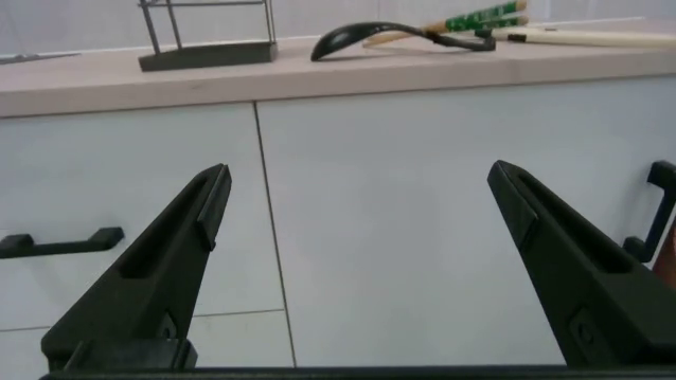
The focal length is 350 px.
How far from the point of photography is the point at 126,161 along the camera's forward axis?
27.5 cm

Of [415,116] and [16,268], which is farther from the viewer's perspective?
[16,268]

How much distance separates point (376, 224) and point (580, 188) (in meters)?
0.183

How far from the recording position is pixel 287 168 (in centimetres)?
28.0

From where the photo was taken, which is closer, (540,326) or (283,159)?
(283,159)

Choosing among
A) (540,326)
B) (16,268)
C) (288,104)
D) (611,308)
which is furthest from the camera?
(540,326)

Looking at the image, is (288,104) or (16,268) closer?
(288,104)

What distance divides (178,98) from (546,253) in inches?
9.54

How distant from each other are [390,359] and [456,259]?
14.6 centimetres

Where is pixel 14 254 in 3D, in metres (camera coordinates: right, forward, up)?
(-0.269, 0.287, -0.054)

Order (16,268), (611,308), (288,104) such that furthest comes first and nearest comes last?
1. (16,268)
2. (288,104)
3. (611,308)

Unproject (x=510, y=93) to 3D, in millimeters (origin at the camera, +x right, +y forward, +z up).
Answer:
(129, 259, 72)

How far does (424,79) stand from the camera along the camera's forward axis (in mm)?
239

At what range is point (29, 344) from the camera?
0.353 m

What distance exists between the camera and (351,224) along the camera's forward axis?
0.305 m

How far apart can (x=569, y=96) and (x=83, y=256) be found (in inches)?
16.90

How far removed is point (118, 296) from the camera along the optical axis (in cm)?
7.4

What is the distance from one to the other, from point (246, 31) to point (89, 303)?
0.758 m

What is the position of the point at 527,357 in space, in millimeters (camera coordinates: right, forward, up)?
(219, 397, -194)

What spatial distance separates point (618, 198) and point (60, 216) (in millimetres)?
490

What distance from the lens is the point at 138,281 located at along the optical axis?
78mm

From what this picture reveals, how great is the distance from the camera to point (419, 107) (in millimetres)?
262

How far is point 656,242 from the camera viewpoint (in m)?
0.315
